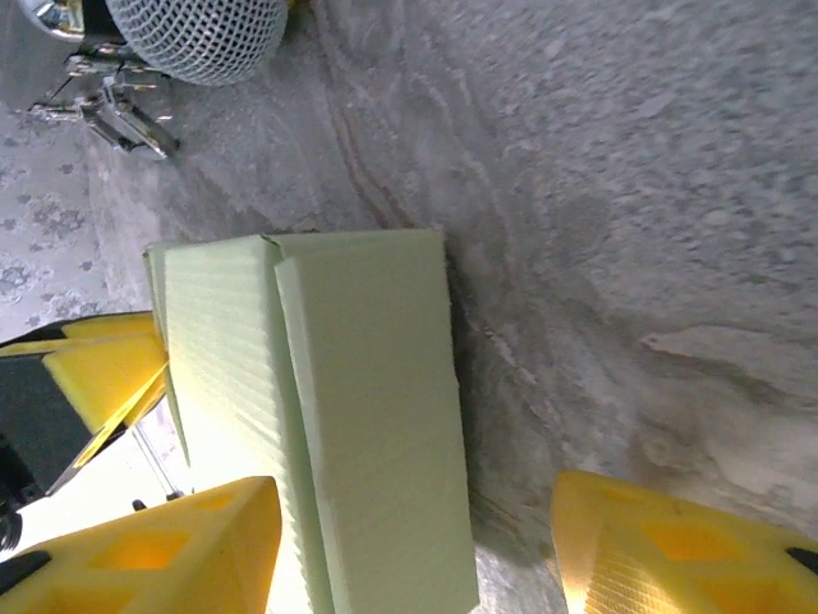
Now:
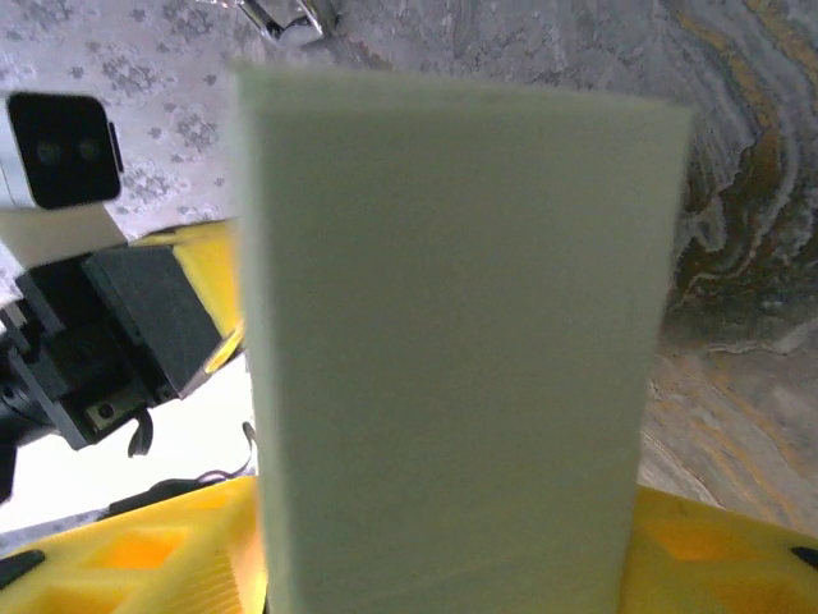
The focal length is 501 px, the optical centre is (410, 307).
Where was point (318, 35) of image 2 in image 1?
[163, 157]
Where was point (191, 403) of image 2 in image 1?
[73, 494]
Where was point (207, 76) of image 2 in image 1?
[63, 165]
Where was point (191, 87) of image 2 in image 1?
[45, 177]
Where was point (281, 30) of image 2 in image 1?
[132, 145]
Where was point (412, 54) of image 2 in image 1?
[234, 184]
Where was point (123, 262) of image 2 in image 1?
[1, 369]
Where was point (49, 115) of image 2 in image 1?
moved
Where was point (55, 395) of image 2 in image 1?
out of view
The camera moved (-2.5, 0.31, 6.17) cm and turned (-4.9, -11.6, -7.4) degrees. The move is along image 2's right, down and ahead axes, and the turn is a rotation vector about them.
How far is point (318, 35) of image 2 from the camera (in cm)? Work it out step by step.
Same point in image 1: (163, 157)
Lens distortion: small
With the camera's turn undone = (163, 157) rotated by (4.9, 11.6, 7.4) degrees = (296, 98)
Parallax in y = 98 - 35 = 63 px
Pixels from centre = 98 - 307 = -209 px
Depth = (focal length * move down - pixels from centre * move ahead) / parallax = (501 * 0.31 - (-209) * 6.17) / 63 = (155.31 - (-1289.53)) / 63 = 1444.84 / 63 = 22.9 cm
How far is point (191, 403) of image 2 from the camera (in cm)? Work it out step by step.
Same point in image 1: (73, 494)
Lens distortion: small
With the camera's turn undone = (73, 494) rotated by (4.9, 11.6, 7.4) degrees = (194, 397)
Parallax in y = 397 - 403 = -6 px, too small to triangulate
Depth ≈ 70.7 cm
